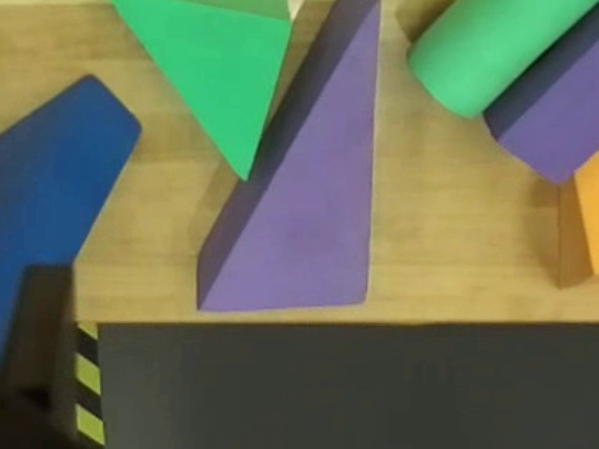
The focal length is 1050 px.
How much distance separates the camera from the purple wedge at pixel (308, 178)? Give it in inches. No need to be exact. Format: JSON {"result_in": 17}
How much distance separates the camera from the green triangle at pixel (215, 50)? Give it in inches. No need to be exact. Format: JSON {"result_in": 16}
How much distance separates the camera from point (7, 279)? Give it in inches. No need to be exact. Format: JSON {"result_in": 15}
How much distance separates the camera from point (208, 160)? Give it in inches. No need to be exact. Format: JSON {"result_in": 18}
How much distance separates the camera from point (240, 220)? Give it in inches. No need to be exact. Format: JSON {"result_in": 18}
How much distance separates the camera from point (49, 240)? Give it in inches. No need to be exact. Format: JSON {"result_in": 15}
